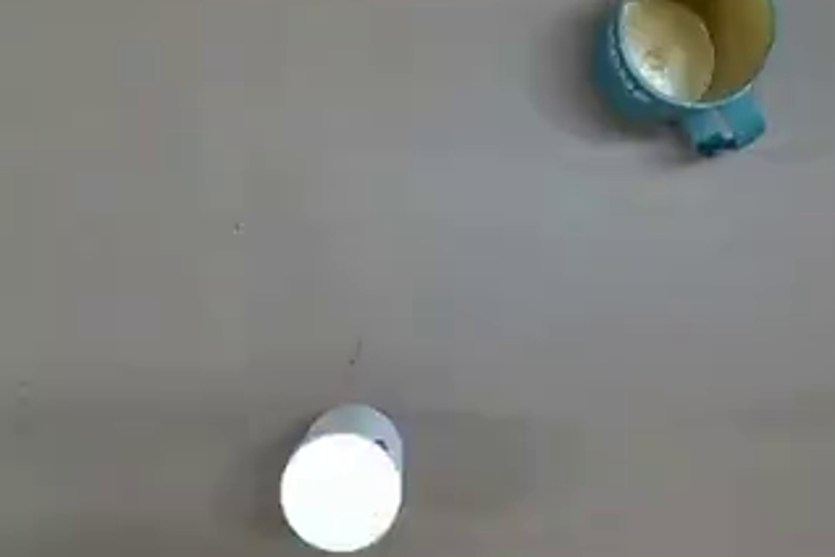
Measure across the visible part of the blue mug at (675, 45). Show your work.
True span: about 8.5 cm
Endpoints: (599, 39), (766, 54)
Apparent span = sqrt((766 - 599)^2 + (54 - 39)^2) = 168 px
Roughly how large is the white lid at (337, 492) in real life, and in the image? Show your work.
True span: about 5.7 cm
Endpoints: (282, 492), (400, 492)
Apparent span = 400 - 282 = 118 px
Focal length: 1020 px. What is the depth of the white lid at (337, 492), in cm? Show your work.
Depth = focal length * true span / apparent span = 1020 * 5.7 / 118 = 49.3 cm
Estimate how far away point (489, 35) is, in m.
0.585
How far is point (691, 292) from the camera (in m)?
0.599
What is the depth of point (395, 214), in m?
0.590
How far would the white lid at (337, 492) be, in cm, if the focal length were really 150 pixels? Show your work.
Depth = focal length * true span / apparent span = 150 * 5.7 / 118 = 7.2 cm
